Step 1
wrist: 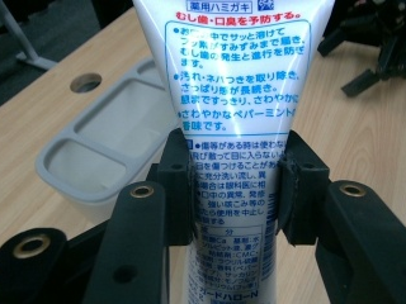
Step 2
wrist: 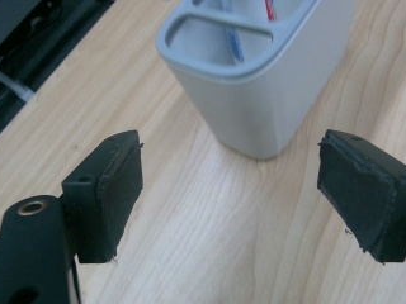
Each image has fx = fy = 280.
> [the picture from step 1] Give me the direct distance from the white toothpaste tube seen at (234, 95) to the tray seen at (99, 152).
0.136 m.
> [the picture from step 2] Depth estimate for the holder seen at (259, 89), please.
0.141 m.
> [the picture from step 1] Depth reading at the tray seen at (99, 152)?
0.192 m.
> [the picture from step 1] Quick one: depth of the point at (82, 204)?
0.187 m.
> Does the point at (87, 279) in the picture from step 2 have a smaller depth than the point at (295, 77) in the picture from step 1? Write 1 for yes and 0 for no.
0
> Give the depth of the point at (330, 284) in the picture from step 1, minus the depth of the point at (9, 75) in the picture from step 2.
-1.551 m.
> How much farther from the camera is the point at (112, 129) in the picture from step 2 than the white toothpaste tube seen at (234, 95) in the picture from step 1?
0.218 m.
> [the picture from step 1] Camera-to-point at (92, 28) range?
1.818 m.
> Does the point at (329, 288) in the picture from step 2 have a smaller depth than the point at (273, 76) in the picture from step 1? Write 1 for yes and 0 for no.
0
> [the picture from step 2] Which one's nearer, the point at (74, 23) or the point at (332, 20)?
The point at (332, 20).
